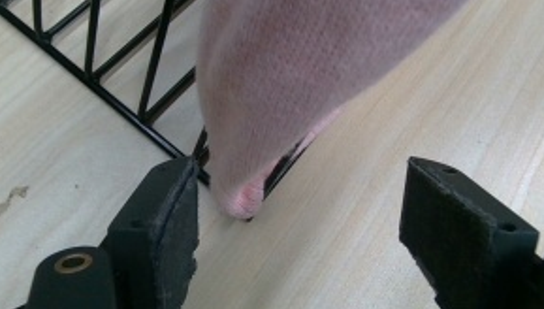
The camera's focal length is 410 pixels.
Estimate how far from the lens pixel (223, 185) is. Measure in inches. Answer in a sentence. It's 5.4 inches away.
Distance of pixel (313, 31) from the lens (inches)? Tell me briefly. 3.0 inches, roughly.
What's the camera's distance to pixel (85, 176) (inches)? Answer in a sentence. Pixel (85, 176) sits about 7.0 inches away.
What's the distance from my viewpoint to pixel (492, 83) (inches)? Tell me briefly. Roughly 8.6 inches.
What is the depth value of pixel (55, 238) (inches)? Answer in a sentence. Its depth is about 6.6 inches.
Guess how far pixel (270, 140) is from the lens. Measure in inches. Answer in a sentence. The depth is 4.0 inches.
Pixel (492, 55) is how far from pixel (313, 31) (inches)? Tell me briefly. About 7.4 inches.
